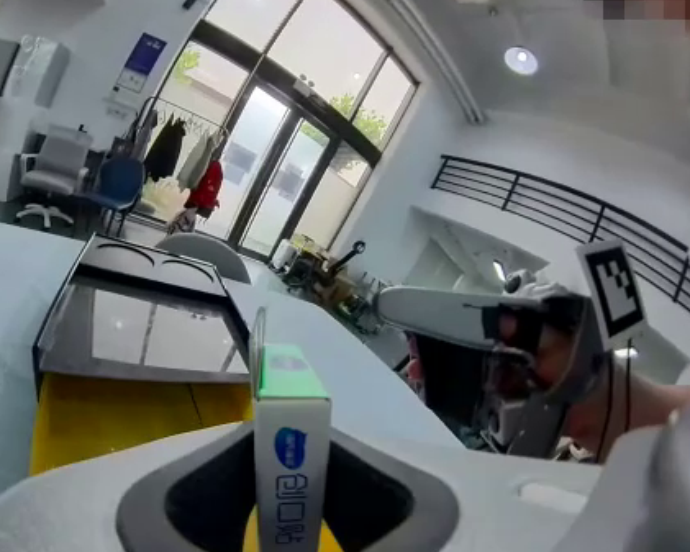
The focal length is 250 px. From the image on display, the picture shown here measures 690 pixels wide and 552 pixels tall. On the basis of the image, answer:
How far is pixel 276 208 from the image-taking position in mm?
3818

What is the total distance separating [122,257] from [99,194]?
7.596 feet

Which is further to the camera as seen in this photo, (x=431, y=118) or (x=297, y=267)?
(x=431, y=118)

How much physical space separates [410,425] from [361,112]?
15.335ft

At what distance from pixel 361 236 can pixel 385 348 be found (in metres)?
2.05

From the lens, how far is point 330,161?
3.98 metres

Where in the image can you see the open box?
(110, 413)

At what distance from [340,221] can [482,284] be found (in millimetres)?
4591

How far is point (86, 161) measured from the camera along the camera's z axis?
1478mm

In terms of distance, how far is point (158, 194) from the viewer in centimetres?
262.9

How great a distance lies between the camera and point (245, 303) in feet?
1.74

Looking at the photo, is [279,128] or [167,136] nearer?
[167,136]

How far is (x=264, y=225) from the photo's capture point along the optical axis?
3.83 metres

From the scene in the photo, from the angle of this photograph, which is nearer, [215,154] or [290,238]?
[215,154]

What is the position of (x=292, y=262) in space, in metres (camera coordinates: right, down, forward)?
(-0.797, -0.211, 3.752)

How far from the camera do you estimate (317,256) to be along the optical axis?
12.488ft

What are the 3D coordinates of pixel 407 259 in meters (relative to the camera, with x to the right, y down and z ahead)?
(1.424, -0.379, 5.782)

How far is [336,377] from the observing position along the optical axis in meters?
0.48
